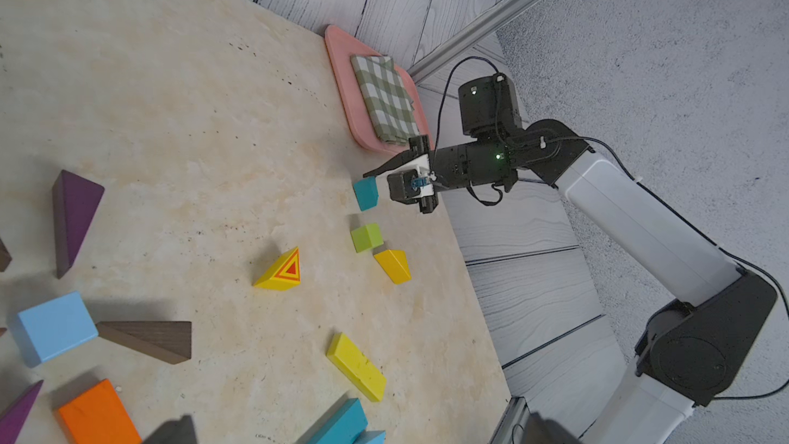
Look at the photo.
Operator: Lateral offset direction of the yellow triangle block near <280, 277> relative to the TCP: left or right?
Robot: Left.
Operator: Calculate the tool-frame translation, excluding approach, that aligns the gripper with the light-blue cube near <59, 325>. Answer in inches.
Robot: 6.7 inches left and 2.3 inches down.
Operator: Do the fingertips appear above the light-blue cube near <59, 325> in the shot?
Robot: No.
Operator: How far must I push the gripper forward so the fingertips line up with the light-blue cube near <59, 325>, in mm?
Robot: ~103 millimeters.
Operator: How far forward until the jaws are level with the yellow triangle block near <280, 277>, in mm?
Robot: ~232 millimeters.
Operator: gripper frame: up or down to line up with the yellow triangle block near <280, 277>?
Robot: Down.
